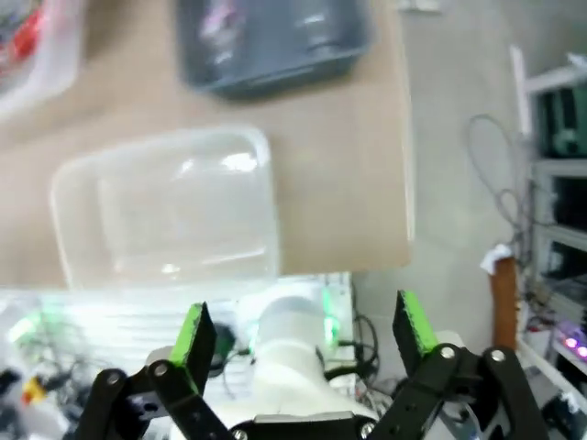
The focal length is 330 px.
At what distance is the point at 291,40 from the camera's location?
44.5 cm

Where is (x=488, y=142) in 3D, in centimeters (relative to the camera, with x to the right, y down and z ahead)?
(88.0, -38.1, 129.6)

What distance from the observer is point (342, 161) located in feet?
1.56

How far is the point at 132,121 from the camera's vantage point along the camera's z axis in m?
0.48

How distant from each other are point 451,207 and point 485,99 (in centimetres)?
53.3

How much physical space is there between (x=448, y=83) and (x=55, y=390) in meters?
1.87

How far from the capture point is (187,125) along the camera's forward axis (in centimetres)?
47.5

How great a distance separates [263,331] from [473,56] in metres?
1.46

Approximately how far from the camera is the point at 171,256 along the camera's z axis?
0.51m

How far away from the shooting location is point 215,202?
0.49 metres

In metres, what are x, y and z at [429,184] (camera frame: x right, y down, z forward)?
(0.585, -0.181, 1.348)

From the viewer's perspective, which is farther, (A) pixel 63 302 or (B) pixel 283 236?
(A) pixel 63 302

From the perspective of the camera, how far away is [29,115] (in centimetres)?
47.8

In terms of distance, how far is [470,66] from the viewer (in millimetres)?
1236

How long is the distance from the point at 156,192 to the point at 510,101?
1.54 metres

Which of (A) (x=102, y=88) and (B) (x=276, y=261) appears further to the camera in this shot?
(A) (x=102, y=88)

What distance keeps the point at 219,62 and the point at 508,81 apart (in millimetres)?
1452

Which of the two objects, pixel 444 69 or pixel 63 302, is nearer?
pixel 63 302

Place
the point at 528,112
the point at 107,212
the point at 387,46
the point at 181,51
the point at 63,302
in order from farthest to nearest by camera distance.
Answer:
the point at 528,112 → the point at 63,302 → the point at 107,212 → the point at 387,46 → the point at 181,51

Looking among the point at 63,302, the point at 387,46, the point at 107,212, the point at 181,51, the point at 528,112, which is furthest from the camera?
the point at 528,112

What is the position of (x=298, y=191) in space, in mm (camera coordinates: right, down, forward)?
(6, -52, 487)

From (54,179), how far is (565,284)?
1.90m

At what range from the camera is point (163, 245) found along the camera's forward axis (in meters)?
0.51
